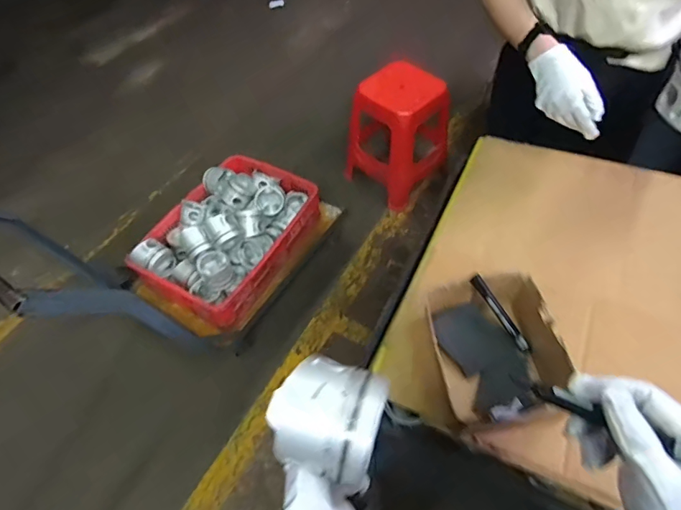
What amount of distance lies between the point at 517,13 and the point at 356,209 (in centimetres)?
108.8

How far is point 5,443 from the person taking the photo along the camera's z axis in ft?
4.675

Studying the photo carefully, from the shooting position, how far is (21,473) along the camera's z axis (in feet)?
4.841

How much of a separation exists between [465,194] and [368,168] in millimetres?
1023

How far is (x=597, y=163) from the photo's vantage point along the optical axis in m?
0.903

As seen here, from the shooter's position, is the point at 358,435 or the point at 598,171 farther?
the point at 598,171

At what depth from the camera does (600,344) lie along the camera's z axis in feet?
2.227

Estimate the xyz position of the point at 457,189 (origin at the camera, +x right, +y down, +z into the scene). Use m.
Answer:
(0.240, -0.136, 0.916)

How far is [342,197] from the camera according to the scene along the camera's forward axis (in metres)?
2.730

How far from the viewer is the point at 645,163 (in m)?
0.927

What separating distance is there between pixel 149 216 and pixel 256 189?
24.57 inches

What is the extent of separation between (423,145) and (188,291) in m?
1.141

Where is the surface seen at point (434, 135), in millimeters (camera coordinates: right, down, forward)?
(402, -511, 1905)

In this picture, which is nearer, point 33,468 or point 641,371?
point 641,371

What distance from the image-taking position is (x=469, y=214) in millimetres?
853

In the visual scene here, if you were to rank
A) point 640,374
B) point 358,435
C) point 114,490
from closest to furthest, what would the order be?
1. point 358,435
2. point 640,374
3. point 114,490

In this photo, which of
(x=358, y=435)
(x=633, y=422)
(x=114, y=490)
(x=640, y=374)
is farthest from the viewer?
(x=114, y=490)

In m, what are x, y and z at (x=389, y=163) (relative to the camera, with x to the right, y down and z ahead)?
(0.198, -0.370, 1.802)

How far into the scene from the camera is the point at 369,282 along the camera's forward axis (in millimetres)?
1720

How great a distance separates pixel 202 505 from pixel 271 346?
515 mm

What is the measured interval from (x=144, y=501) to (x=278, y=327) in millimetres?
838

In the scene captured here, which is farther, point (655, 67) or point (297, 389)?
point (655, 67)

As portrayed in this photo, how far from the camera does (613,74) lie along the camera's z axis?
0.857m
